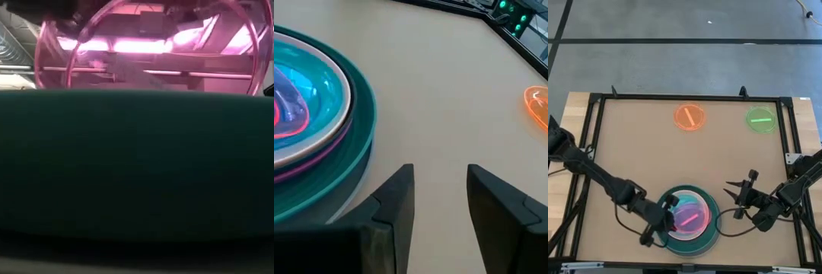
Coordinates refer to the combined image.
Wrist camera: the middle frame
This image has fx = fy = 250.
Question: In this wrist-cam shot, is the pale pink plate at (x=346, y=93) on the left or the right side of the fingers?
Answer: left

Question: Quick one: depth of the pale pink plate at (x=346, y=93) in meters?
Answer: 0.231

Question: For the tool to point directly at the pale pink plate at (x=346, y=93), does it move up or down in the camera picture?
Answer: up

